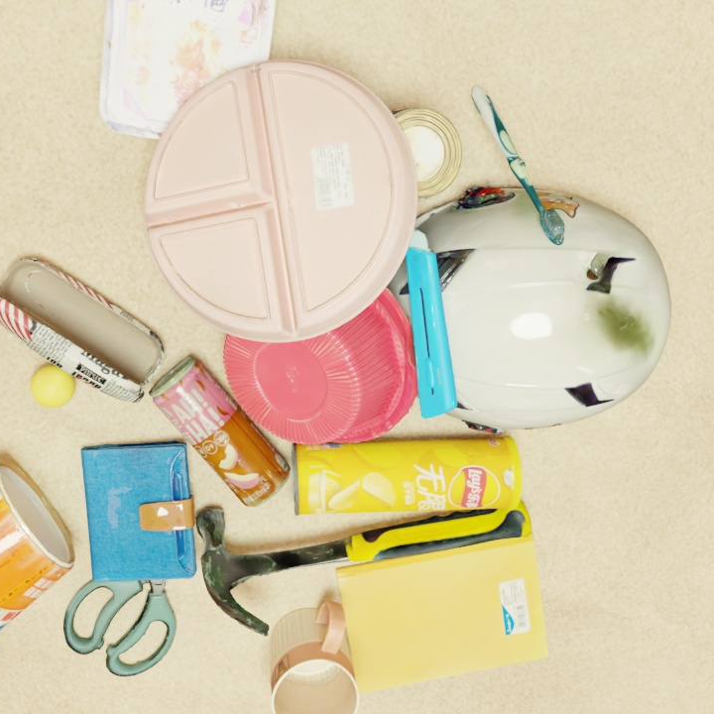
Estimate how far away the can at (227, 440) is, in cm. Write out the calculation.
Edges: (166, 371), (274, 493)
Physical size across the line of sight ≈ 15.2 cm
Size in pixels = √((274 - 166)² + (493 - 371)²) = 163 px
Focal length ≈ 910 px
Depth = focal length × physical size / size in pixels = 910 × 15.2 / 163 = 84.9 cm
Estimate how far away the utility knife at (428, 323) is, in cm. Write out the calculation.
Edges: (415, 231), (439, 414)
Physical size across the line of sight ≈ 15.2 cm
Size in pixels = √((439 - 415)² + (414 - 231)²) = 185 px
Depth = focal length × physical size / size in pixels = 910 × 15.2 / 185 = 74.8 cm
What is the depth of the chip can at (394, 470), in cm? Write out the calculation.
Edges: (294, 477), (521, 473)
Physical size across the line of sight ≈ 21.7 cm
Size in pixels = √((521 - 294)² + (477 - 473)²) = 227 px
Depth = focal length × physical size / size in pixels = 910 × 21.7 / 227 = 87.0 cm
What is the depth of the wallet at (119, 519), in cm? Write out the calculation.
Edges: (138, 443), (138, 580)
Physical size across the line of sight ≈ 13.1 cm
Size in pixels = 580 - 443 = 137 px
Depth = focal length × physical size / size in pixels = 910 × 13.1 / 137 = 87.0 cm
